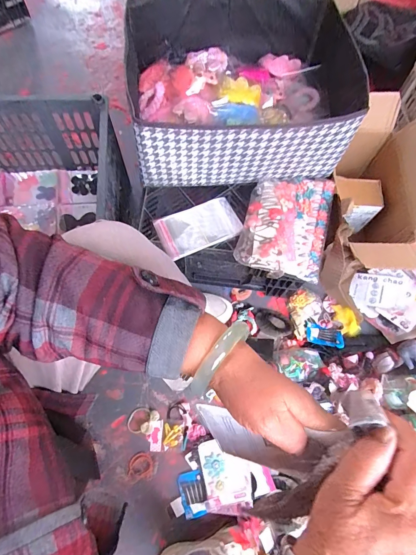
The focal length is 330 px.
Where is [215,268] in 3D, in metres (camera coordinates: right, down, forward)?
(0.017, -0.016, 0.756)

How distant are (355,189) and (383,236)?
0.14 metres

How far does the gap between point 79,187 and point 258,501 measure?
2.745 feet

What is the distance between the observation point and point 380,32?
3.201 feet

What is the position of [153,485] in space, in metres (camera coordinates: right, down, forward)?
(-0.118, 0.453, 0.666)

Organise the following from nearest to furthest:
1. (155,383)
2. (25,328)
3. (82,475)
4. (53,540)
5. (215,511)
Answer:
(53,540) → (25,328) → (82,475) → (215,511) → (155,383)

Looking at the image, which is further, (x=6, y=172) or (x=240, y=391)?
(x=6, y=172)

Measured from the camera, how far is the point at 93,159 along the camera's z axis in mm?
876

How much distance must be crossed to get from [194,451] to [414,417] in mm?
475

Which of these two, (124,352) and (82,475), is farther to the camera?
(82,475)

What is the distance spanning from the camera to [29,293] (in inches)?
10.29

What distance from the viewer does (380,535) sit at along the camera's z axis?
0.19 metres

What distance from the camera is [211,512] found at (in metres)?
0.64

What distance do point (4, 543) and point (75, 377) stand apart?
0.21m

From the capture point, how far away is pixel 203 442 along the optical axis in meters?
0.69

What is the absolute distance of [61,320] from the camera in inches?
10.39

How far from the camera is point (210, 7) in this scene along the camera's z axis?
0.70m

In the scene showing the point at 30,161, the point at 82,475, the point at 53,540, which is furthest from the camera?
the point at 30,161

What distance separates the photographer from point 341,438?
23.4 cm

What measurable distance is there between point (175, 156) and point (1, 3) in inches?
42.06

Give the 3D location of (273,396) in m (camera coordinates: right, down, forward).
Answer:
(0.048, 0.088, 0.234)

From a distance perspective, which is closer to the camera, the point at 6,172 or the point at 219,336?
the point at 219,336

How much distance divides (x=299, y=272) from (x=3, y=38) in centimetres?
129.6
